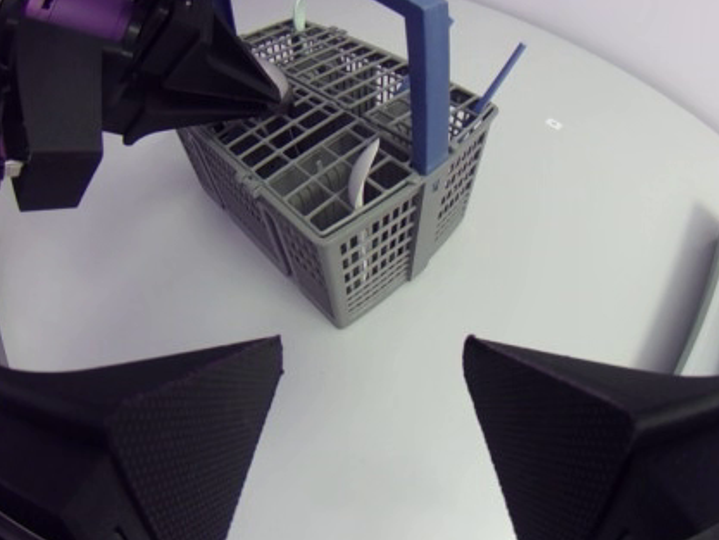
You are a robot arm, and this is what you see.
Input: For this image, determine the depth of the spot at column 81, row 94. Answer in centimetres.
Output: 9.5 cm
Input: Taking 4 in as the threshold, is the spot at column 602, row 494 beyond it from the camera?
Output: No
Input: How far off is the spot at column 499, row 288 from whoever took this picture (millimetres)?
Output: 292 mm
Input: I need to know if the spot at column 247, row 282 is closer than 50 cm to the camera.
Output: Yes
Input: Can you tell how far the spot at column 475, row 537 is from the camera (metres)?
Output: 0.201 m
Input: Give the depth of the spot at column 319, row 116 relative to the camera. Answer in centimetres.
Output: 22.4 cm
